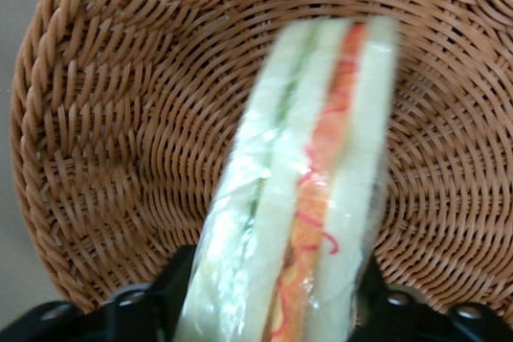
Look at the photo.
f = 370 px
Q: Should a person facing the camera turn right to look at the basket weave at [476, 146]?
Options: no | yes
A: no
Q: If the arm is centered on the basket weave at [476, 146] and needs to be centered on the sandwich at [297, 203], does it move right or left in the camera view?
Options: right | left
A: left
